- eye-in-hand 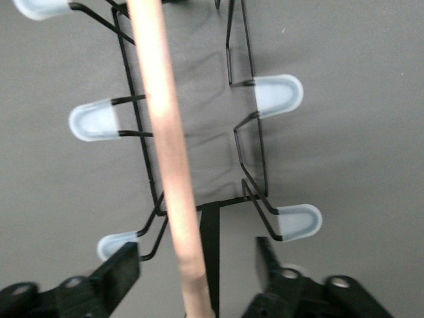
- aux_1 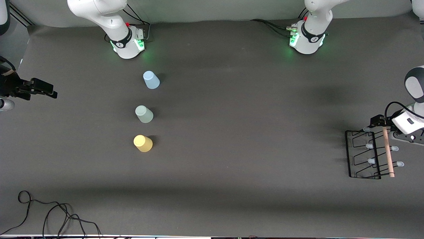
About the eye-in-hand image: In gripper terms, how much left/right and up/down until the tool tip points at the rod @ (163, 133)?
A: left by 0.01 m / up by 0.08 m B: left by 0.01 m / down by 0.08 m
A
